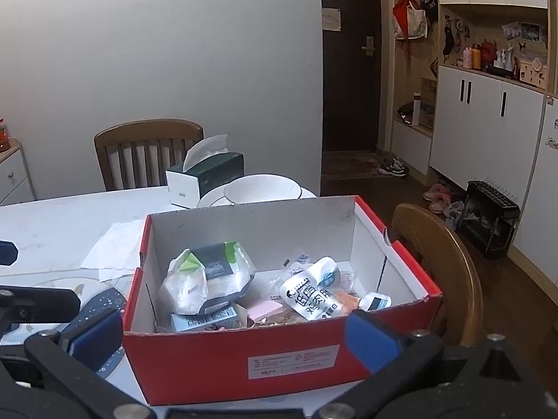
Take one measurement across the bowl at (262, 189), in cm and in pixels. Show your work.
True size ≈ 11.6 cm
Edge pixels: (224, 191), (298, 185)
Size in pixels = √((298 - 224)² + (191 - 185)²) = 74 px
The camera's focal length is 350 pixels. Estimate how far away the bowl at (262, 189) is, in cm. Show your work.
Distance from the camera = focal length × true size / size in pixels = 350 × 11.6 / 74 = 54.9 cm
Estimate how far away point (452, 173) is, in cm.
207.7
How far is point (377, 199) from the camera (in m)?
2.322
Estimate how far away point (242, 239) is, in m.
0.461
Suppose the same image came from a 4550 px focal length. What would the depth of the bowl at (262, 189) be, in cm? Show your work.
Distance from the camera = focal length × true size / size in pixels = 4550 × 11.6 / 74 = 713.2 cm
